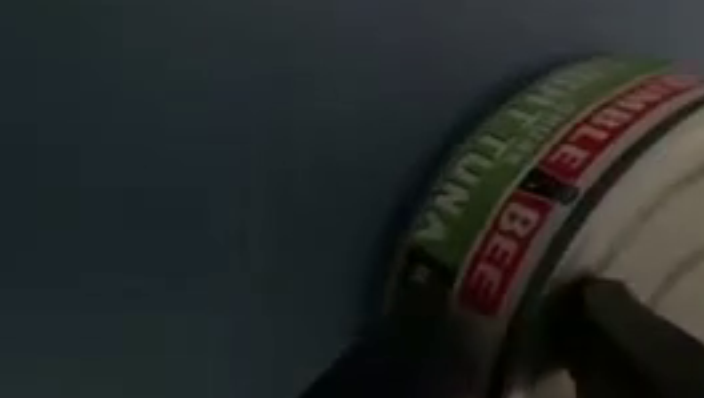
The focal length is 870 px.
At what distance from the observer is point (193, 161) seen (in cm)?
10.5

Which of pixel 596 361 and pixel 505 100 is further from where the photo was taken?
pixel 505 100

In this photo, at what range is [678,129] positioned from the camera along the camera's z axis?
10.0 centimetres

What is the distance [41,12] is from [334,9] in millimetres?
34

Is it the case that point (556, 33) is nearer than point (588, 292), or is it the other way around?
point (588, 292)

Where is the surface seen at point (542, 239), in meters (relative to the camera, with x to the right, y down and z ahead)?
(0.022, 0.005, 0.098)

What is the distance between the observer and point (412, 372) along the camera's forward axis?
77 millimetres

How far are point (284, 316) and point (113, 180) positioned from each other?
3.0 cm

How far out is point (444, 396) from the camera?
72 mm

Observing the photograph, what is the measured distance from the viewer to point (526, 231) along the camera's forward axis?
0.326 ft

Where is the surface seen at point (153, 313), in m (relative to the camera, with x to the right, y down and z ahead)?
(-0.024, 0.014, 0.108)

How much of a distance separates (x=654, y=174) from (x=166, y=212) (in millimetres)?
58

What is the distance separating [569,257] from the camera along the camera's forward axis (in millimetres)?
98

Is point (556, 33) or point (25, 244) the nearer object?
point (25, 244)

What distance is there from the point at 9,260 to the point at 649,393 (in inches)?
2.70

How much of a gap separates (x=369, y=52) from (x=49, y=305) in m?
0.048

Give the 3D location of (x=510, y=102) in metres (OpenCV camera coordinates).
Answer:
(0.022, -0.013, 0.117)

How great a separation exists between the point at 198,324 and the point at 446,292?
1.29 inches

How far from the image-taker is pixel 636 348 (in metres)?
0.080

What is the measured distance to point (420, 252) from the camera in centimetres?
11.2

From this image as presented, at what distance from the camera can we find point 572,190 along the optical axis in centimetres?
9.9
